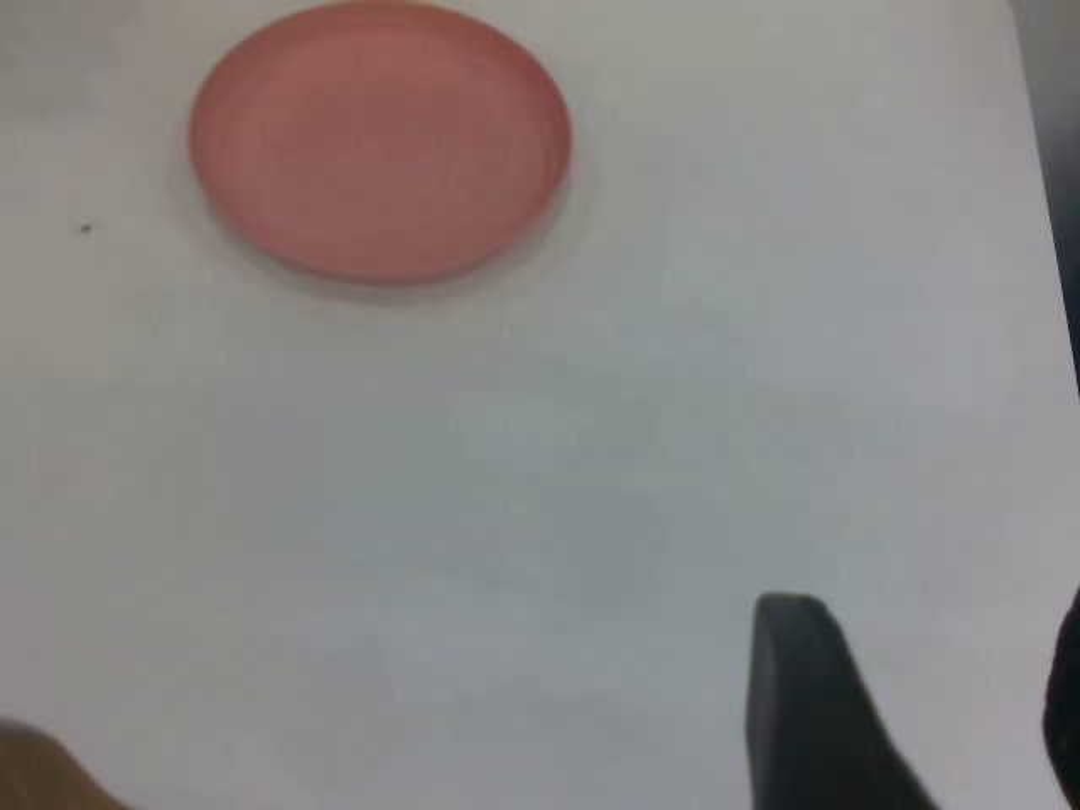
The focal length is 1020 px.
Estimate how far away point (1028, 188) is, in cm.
59.1
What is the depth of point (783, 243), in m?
0.56
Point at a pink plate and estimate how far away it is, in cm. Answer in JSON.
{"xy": [380, 142], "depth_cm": 56.9}
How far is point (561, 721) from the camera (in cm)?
42.1
